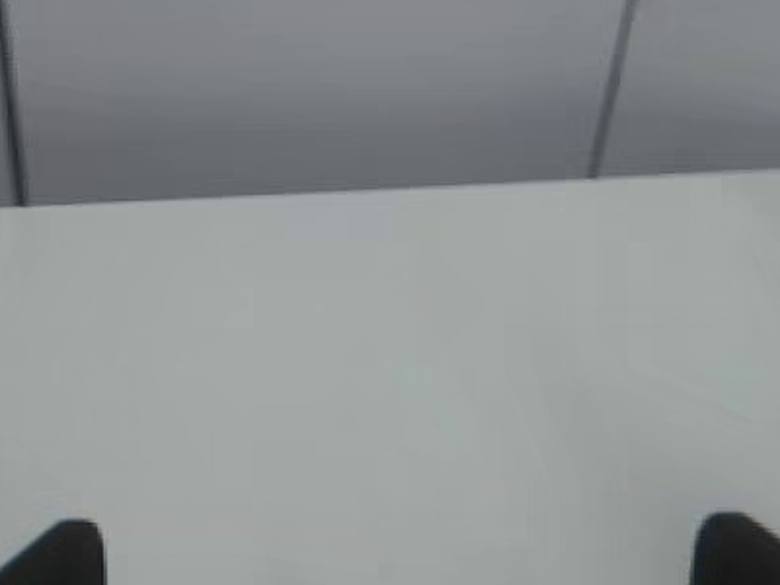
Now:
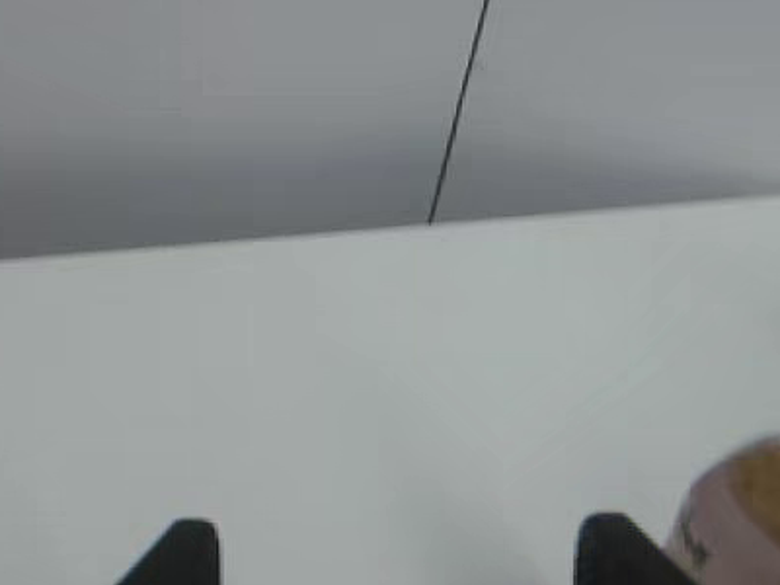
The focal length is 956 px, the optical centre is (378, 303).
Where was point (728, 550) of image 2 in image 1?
out of view
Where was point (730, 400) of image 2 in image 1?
out of view
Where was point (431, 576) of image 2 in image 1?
[631, 527]
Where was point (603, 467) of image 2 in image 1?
out of view
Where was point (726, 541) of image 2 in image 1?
out of view
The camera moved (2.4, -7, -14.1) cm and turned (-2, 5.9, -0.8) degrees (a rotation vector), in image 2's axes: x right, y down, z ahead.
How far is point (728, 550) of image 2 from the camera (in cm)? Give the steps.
Same point in image 1: out of view, so can't triangulate
Depth ≈ 29.8 cm
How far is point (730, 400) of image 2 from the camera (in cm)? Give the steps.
Same point in image 1: out of view, so can't triangulate
Depth ≈ 65.3 cm
